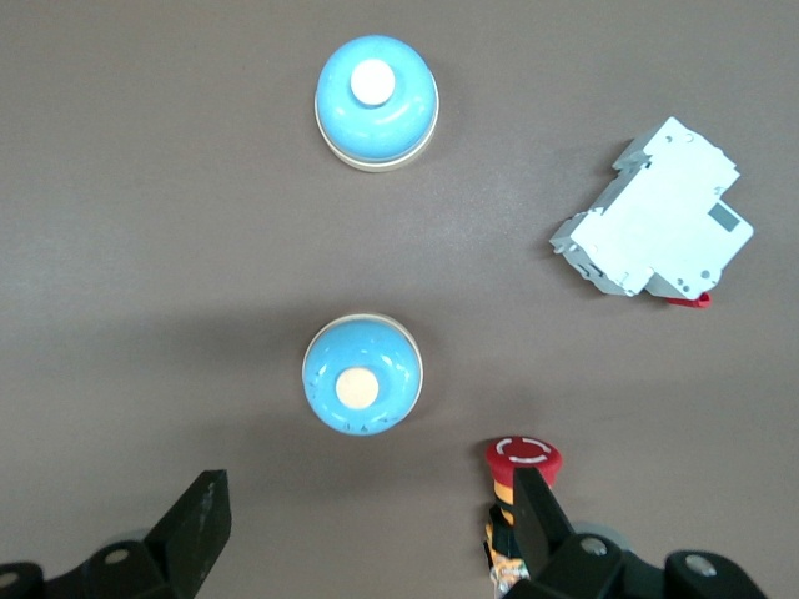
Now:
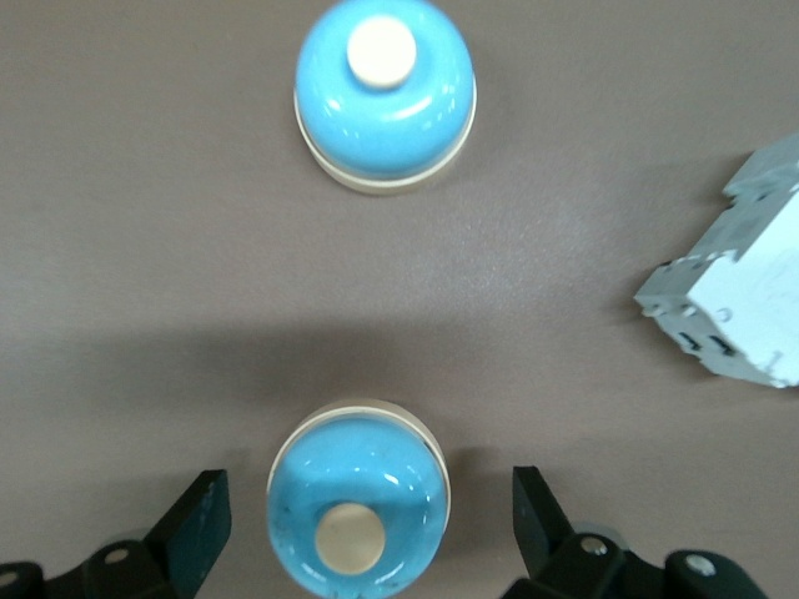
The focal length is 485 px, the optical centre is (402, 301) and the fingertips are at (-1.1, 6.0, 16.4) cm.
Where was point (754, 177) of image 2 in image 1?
[627, 158]
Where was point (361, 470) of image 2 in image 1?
[364, 352]
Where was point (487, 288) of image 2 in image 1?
[448, 236]
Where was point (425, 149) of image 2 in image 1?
[403, 140]
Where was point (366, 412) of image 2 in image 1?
[365, 317]
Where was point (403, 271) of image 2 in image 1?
[391, 224]
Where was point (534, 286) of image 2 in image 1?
[481, 234]
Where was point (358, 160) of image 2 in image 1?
[359, 150]
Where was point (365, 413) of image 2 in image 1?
[364, 318]
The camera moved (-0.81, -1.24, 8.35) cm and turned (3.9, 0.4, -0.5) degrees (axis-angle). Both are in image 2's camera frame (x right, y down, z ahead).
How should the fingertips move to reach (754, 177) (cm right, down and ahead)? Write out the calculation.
In image 1: (627, 158)
Lens distortion: small
Corrected for the turn = (627, 158) rotated by (-3.9, -0.4, 0.5) degrees = (620, 196)
Shift in x = 620 - 754 = -134 px
Pixels from centre = 620 - 402 = 218 px
Depth = (focal length * move right - pixels from centre * move ahead) / shift = (485 * (-0.81) - 218 * 8.35) / (-134) = (-392.85 - 1820.3) / (-134) = -2213.15 / (-134) = 16.5 cm
Right of the camera ~ 12.2 cm
Down from the camera ~ -4.3 cm
Offset = (right, down, depth) - fingertips = (12.2, -4.3, 16.5) - (-1.1, 6.0, 16.4) = (13.3, -10.3, 0.1) cm
Would the fingertips close on that exact spot? no
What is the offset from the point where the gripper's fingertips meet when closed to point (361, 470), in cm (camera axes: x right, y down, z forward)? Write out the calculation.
In image 1: (364, 352)
Lens distortion: small
Corrected for the turn = (364, 352) rotated by (-3.9, -0.4, 0.5) degrees = (360, 385)
Shift in y = 385 - 470 = -85 px
Pixels from centre = 385 - 301 = 84 px
Depth = (focal length * move down - pixels from centre * move ahead) / shift = (485 * (-1.24) - 84 * 8.35) / (-85) = (-601.4 - 701.4) / (-85) = -1302.8 / (-85) = 15.3 cm
Right of the camera = (x - centre x) * depth / focal length = (361 - 402) * 15.3 / 485 = -1.3 cm
Down from the camera = (y - centre y) * depth / focal length = (470 - 301) * 15.3 / 485 = 5.3 cm
Offset = (right, down, depth) - fingertips = (-1.3, 5.3, 15.3) - (-1.1, 6.0, 16.4) = (-0.2, -0.7, -1.1) cm
Would the fingertips close on that exact spot? yes
